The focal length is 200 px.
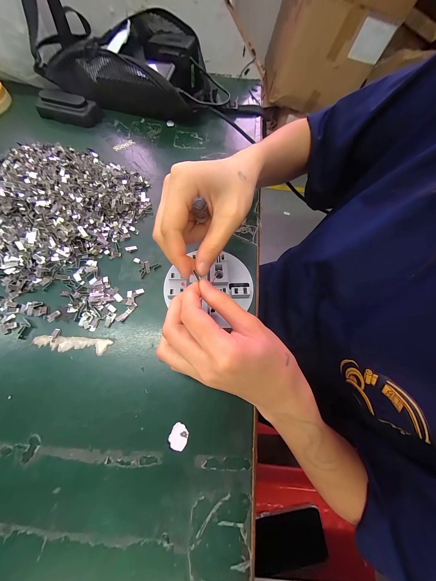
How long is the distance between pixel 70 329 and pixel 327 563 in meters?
0.521

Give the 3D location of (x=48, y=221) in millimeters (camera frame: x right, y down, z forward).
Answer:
(-215, -88, 256)

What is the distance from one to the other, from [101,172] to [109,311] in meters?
0.211

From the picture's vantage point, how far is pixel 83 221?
0.864ft

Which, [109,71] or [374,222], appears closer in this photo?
[374,222]

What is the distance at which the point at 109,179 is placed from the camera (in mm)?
288

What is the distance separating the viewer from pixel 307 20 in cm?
87.0

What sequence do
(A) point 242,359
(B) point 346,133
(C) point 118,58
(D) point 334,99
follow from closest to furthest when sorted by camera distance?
(A) point 242,359 → (B) point 346,133 → (C) point 118,58 → (D) point 334,99

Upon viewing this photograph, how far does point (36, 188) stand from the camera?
26.9 centimetres

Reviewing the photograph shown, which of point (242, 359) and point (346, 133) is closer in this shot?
point (242, 359)

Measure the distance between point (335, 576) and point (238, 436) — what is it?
34.0cm

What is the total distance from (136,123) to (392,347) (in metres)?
0.505

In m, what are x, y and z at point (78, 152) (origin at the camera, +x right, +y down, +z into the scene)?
(-0.221, -0.217, 0.318)

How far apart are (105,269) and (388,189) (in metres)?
0.317

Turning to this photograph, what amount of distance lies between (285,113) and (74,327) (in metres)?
1.507

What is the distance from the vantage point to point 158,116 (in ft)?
1.207

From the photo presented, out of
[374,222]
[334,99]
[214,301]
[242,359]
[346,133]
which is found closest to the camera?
[242,359]

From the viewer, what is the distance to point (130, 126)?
0.365 metres

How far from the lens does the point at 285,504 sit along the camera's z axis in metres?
0.394

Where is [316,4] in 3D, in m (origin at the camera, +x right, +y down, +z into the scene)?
(0.402, -1.166, 0.821)

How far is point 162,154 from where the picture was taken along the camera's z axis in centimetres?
34.4

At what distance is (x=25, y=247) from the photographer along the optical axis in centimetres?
24.7

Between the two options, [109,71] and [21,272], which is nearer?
[21,272]
